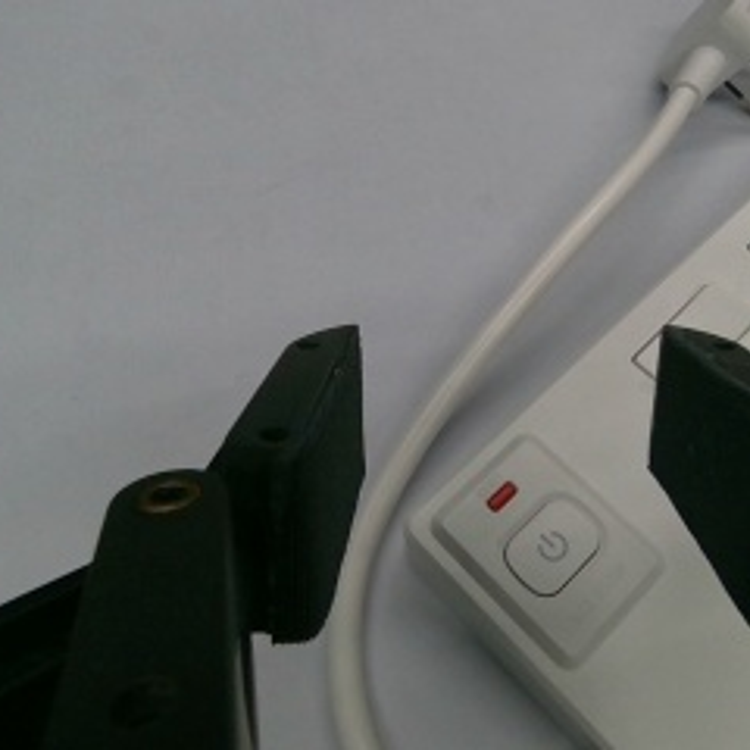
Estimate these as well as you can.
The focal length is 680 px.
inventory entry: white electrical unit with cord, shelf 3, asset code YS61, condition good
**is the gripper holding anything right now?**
no, nothing between its jaws

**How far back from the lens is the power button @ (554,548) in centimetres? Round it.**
13 cm

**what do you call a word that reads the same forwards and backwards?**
It's called a palindrome.

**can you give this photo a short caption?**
open gripper above a white power-button device

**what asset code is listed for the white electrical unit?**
The asset code is YS61.

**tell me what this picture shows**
a black gripper with its jaws open is over a white device with a power button and a small red indicator, next to a white cable on a pale surface.

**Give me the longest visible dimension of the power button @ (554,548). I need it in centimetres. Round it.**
2 cm

